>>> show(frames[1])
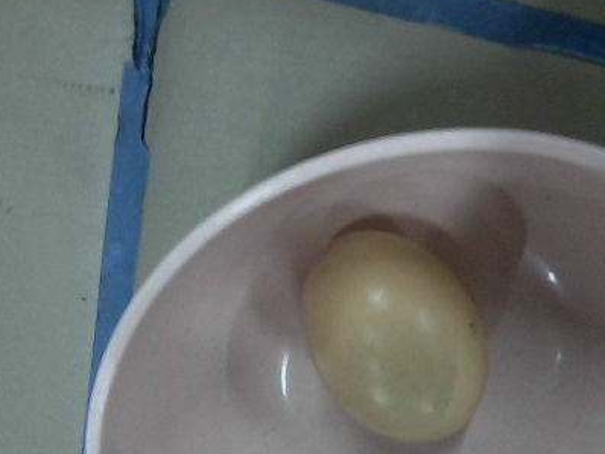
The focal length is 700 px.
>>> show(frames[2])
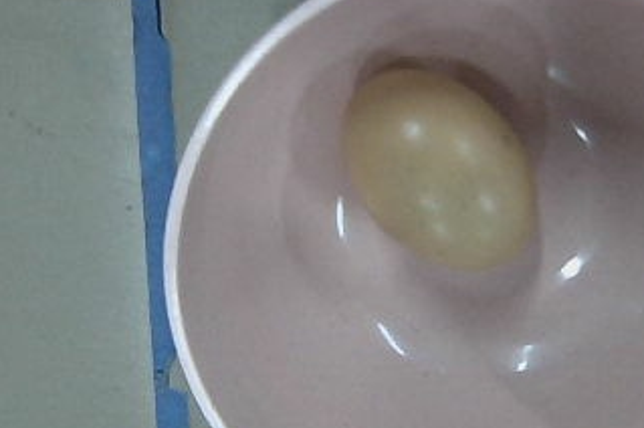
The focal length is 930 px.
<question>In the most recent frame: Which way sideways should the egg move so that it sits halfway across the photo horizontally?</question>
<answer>Left</answer>
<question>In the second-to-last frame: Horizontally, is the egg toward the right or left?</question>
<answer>Right</answer>
